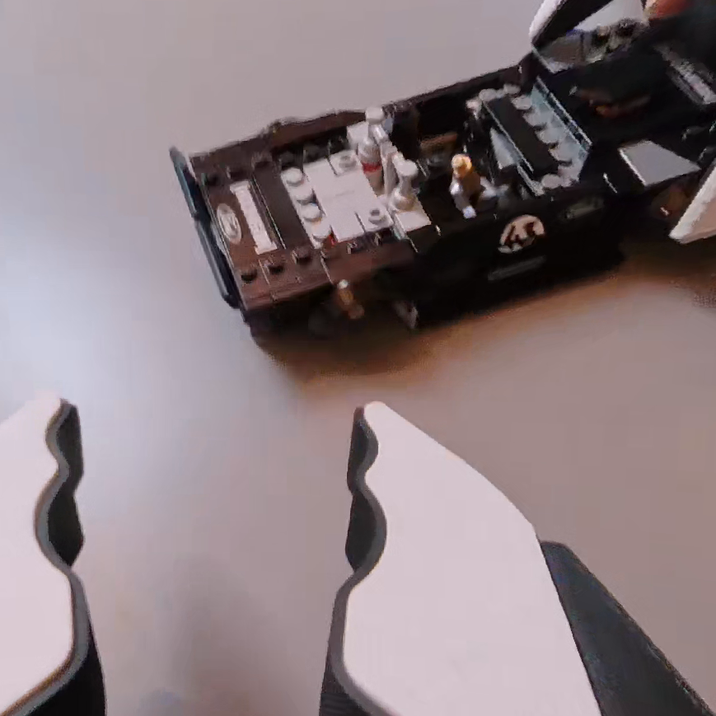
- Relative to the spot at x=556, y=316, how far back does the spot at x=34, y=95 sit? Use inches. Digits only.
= 2.2
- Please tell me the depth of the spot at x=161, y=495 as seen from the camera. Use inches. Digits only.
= 7.0
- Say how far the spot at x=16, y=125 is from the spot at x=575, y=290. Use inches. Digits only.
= 8.6
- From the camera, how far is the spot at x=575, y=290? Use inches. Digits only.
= 8.8
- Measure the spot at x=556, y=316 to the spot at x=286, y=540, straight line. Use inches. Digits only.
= 4.2
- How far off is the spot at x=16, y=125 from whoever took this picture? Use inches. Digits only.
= 10.3
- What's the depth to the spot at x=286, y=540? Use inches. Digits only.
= 6.8
